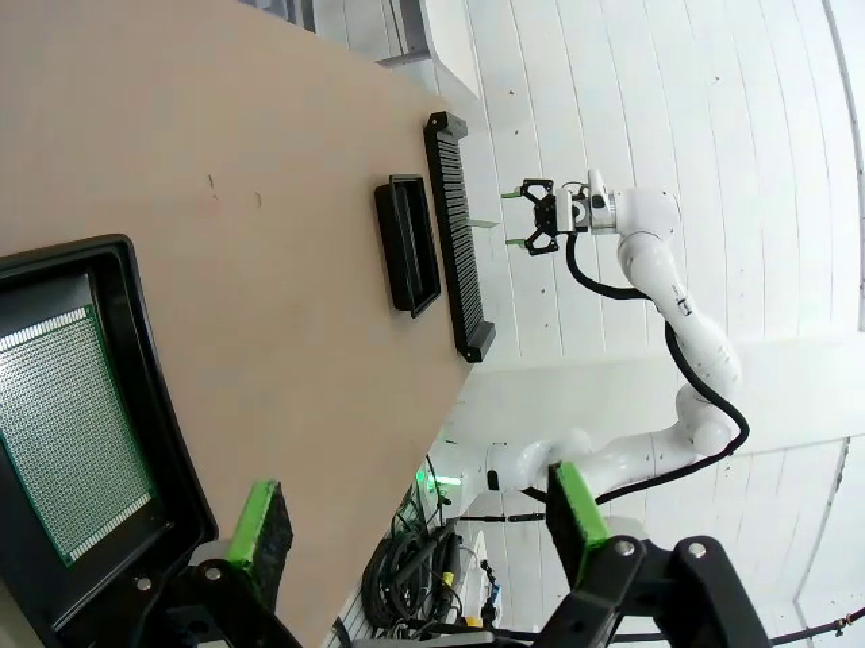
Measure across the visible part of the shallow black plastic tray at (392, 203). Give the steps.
True span ~ 19.7 cm
Edges: (397, 176), (420, 313)
Apparent span = sqrt((420 - 397)**2 + (313 - 176)**2) = 139 px
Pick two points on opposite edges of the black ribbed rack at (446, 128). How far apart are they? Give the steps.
True span ~ 47.4 cm
Edges: (443, 113), (477, 360)
Apparent span = sqrt((477 - 443)**2 + (360 - 113)**2) = 249 px
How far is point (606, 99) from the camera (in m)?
1.789
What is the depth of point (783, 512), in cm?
199.8
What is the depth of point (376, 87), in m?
0.631
